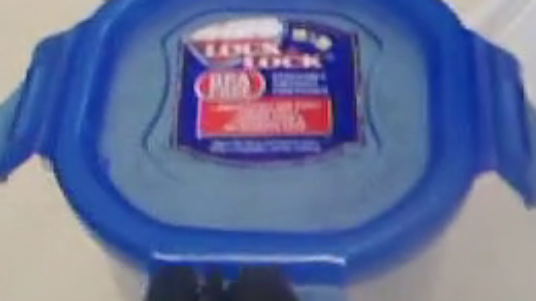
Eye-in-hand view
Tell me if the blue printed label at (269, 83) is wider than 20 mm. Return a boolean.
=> true
